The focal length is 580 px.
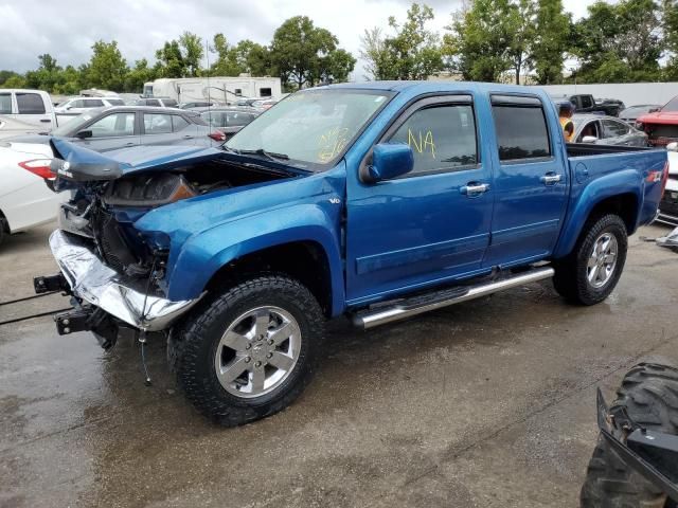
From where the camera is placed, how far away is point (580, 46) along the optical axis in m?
39.1

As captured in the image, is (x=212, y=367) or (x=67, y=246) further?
(x=67, y=246)

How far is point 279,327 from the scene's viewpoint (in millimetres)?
3312

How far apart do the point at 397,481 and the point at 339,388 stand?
99cm

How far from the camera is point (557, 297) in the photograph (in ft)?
18.4

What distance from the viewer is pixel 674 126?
1238 cm

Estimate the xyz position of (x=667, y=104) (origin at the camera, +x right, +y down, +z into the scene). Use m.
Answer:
(7.54, -3.43, 13.37)

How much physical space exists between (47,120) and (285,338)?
13.1m

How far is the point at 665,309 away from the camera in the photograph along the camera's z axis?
5.31 m

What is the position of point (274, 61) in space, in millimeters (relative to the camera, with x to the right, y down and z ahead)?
(-6426, -19279, 58500)

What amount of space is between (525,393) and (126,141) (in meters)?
8.45

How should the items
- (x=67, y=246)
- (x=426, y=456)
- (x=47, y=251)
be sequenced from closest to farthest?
(x=426, y=456) < (x=67, y=246) < (x=47, y=251)

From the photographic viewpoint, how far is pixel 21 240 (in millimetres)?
7348

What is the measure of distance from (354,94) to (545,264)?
104 inches

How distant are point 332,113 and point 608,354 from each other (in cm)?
271

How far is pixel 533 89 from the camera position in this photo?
4.61 meters

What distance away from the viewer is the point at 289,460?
302 cm

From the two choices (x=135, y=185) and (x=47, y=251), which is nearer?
(x=135, y=185)

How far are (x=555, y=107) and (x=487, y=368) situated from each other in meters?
2.26

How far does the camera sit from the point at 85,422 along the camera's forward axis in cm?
334

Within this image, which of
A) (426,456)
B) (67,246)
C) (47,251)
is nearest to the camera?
(426,456)

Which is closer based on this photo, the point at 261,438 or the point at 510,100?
the point at 261,438

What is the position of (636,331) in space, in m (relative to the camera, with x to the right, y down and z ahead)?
(2.44, 0.64, 4.79)
